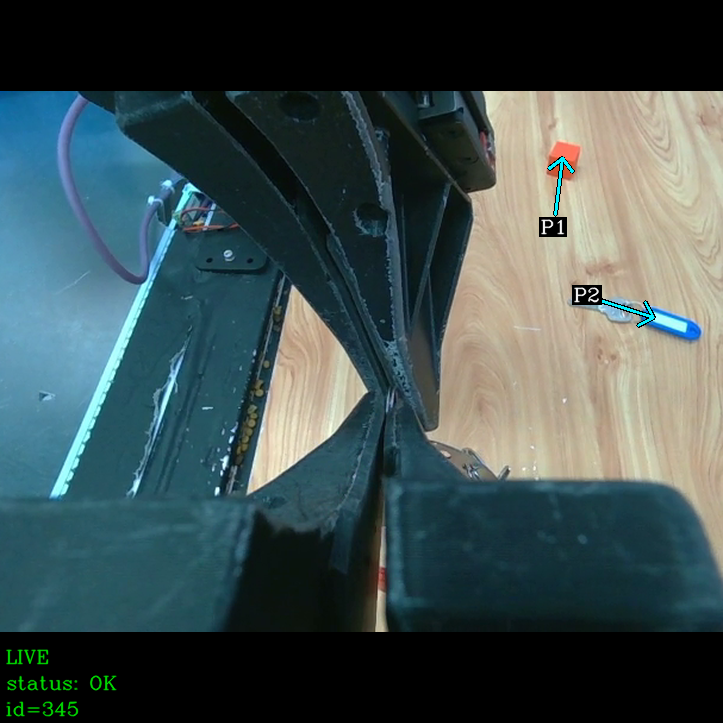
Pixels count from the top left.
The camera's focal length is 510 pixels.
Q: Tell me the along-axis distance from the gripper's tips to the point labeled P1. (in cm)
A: About 39.1 centimetres.
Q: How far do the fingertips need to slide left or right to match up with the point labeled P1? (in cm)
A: 16.0 centimetres to the right.
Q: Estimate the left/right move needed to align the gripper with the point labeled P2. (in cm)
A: 20.9 centimetres to the right.
